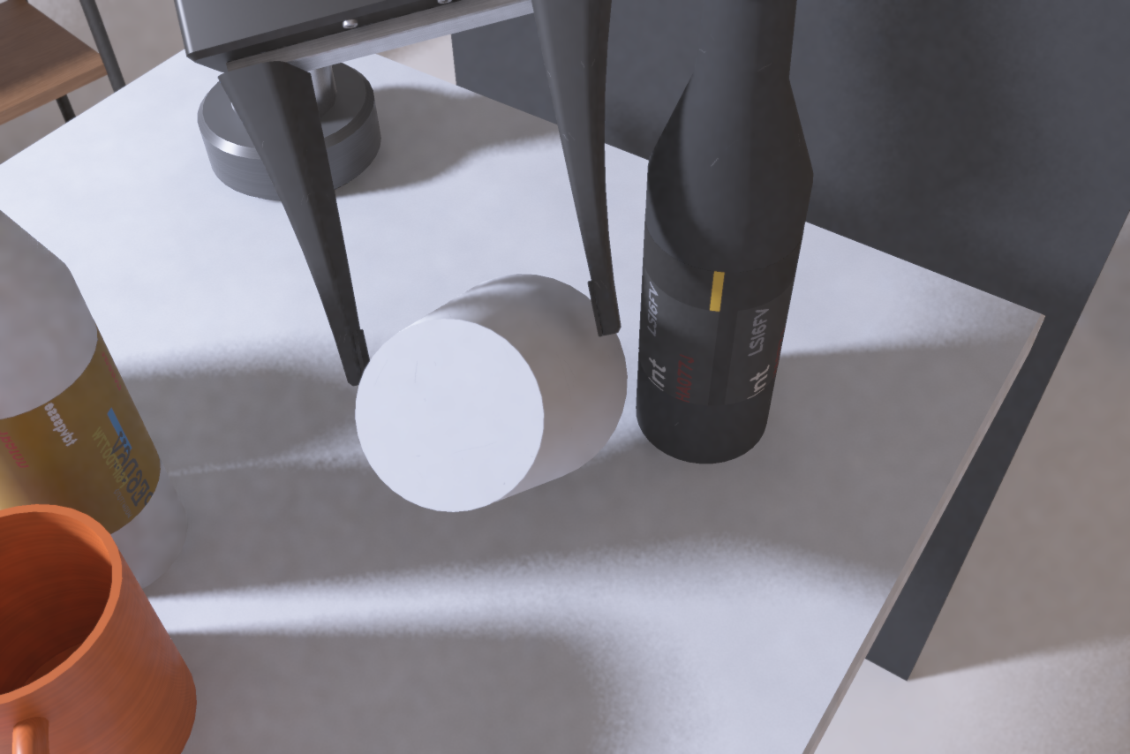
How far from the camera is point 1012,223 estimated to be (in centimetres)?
76.9

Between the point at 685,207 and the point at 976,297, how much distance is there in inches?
9.20

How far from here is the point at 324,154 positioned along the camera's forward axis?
0.406 meters

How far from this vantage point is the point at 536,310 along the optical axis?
38.4 cm

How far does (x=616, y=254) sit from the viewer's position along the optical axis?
0.578 m

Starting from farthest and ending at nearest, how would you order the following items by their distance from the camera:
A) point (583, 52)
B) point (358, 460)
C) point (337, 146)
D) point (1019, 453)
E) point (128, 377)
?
1. point (1019, 453)
2. point (337, 146)
3. point (128, 377)
4. point (358, 460)
5. point (583, 52)

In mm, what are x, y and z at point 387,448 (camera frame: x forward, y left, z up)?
(346, 56, -22)

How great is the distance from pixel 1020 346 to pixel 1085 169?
0.248 m

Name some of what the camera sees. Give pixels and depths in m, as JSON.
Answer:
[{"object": "cup", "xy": [491, 395], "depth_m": 0.338}]

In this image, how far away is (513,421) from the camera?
0.338 meters

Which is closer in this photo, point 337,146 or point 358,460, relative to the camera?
point 358,460

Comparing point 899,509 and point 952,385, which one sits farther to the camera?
point 952,385

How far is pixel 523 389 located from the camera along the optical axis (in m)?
0.337

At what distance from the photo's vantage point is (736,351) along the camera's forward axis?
17.04 inches

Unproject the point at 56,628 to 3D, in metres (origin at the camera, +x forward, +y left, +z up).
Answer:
(0.417, 0.191, -0.095)

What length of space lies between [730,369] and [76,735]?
0.265m

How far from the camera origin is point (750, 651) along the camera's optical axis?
42.7 centimetres

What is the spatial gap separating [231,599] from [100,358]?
0.385ft
